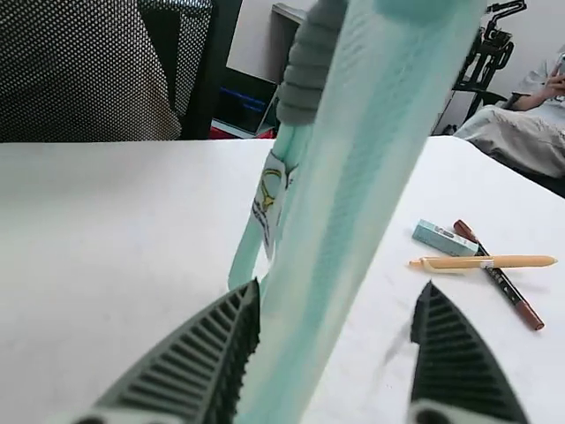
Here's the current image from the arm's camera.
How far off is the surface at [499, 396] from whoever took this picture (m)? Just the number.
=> 0.077
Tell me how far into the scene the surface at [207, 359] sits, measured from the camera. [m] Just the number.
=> 0.094
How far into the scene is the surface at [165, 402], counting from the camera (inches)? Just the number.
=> 3.3
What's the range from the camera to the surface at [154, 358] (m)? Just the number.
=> 0.089
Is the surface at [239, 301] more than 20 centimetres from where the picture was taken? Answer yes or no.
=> no
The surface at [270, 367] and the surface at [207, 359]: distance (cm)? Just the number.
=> 4.1
